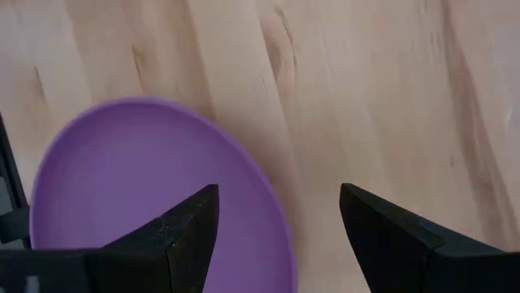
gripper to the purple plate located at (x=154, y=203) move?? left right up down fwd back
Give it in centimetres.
8.5 centimeters to the left, 4.8 centimeters down, 6.8 centimeters forward
